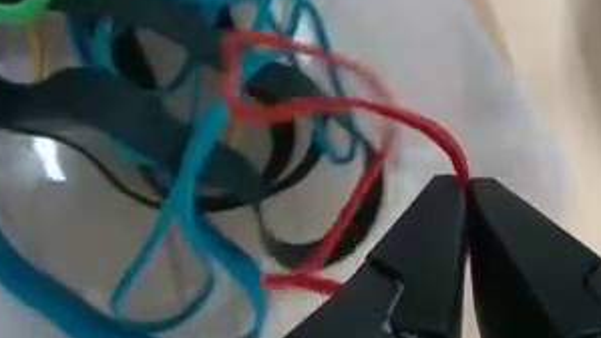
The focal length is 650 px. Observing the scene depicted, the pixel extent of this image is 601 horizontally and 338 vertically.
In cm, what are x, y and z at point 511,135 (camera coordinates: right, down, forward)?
(8.3, -1.3, 25.0)

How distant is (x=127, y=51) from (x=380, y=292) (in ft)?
0.450

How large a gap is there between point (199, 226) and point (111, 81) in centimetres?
4.6

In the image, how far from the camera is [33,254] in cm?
21.2

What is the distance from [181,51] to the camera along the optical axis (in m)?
0.192

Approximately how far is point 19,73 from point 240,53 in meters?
0.068

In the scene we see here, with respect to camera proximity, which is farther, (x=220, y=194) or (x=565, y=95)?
(x=565, y=95)

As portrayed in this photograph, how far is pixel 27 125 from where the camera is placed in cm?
18.3

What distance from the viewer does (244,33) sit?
0.637ft

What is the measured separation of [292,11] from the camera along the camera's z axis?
22.2 cm

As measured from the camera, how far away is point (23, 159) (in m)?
0.211

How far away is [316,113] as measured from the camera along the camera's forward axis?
203 millimetres

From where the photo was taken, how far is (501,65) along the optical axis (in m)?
0.250

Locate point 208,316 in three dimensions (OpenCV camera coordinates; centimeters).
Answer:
(-2.8, 4.6, 22.3)

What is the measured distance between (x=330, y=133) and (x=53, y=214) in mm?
86

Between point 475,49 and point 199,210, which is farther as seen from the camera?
point 475,49

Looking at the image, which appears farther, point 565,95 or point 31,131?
point 565,95

